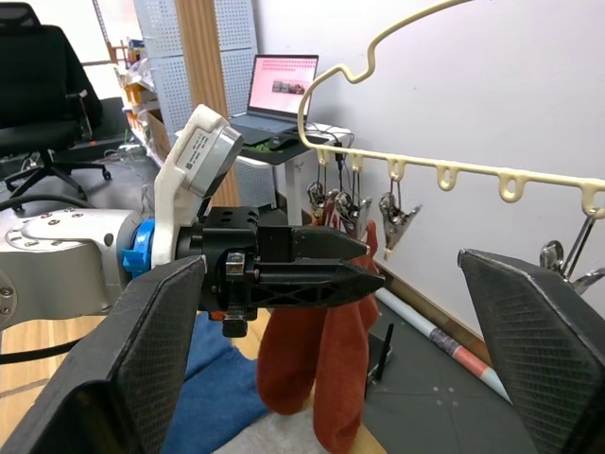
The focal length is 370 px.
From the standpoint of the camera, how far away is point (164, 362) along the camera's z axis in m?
0.074

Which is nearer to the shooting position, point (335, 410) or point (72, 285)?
point (72, 285)

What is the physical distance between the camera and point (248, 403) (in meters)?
0.357

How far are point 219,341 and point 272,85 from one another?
3.741ft

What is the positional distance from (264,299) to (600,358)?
14.3 centimetres

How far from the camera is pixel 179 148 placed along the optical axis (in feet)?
0.583

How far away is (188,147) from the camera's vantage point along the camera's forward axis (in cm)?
17.6

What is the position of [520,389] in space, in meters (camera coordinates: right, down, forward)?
(0.046, 0.035, 0.077)

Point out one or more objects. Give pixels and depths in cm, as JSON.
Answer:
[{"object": "laptop", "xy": [281, 87], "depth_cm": 133.7}]

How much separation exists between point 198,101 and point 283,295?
1.271 feet

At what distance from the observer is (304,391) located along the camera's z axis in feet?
1.106

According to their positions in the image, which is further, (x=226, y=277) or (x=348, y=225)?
(x=348, y=225)

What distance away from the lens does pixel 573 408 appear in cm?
6.2

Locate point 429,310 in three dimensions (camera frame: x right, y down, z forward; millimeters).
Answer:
(425, 289, 1224)

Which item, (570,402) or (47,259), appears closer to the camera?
(570,402)

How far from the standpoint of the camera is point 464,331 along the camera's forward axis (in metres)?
1.107

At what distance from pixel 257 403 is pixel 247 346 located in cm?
8.1

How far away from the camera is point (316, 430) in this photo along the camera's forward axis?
0.313m
